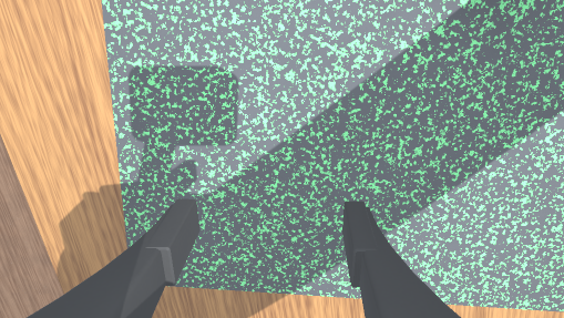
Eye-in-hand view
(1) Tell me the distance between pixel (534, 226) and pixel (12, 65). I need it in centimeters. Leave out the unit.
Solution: 33.4
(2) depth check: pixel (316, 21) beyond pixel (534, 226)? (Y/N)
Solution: N
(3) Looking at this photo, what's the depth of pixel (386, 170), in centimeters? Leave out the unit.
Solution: 22.4
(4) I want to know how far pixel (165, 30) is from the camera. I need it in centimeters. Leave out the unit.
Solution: 20.4
